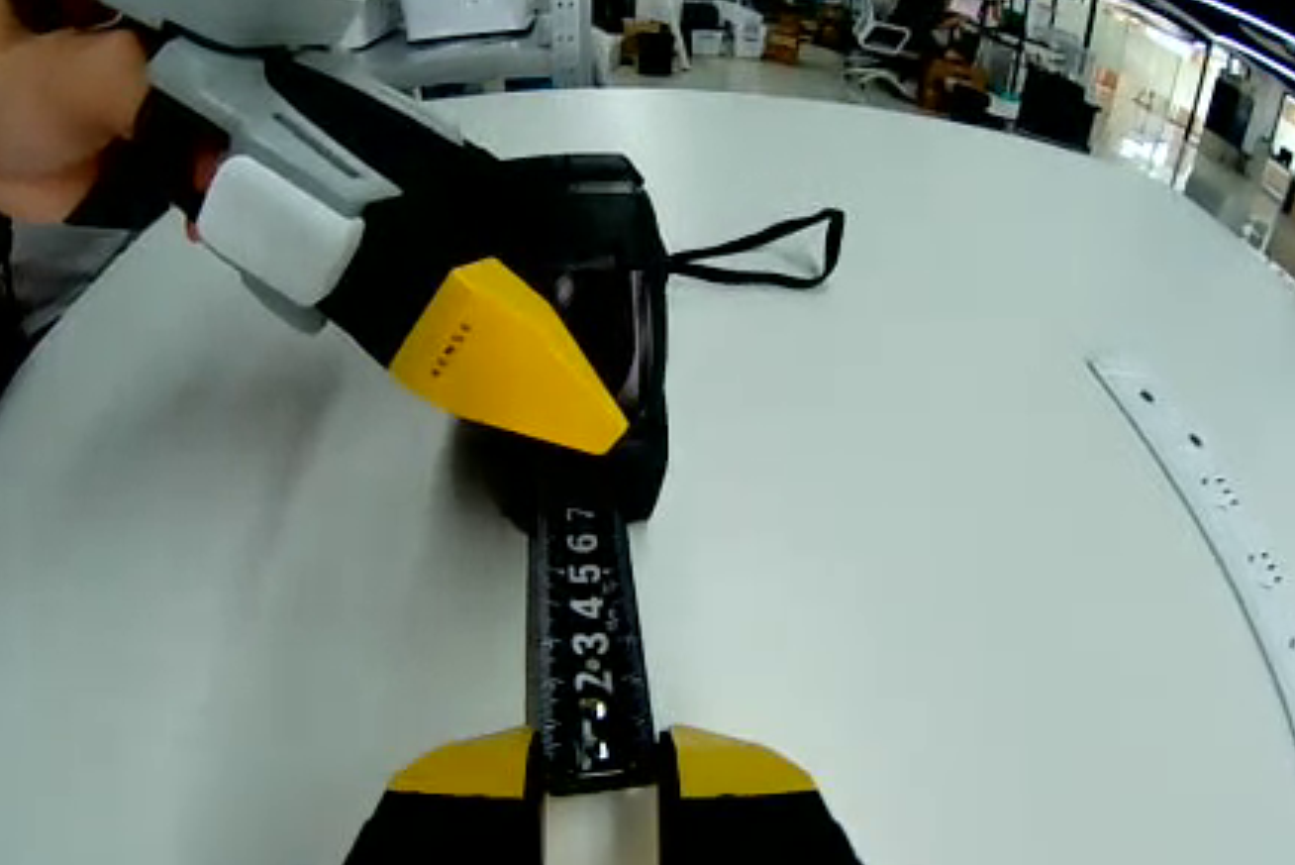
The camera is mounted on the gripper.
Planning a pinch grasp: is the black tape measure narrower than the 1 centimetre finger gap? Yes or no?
no

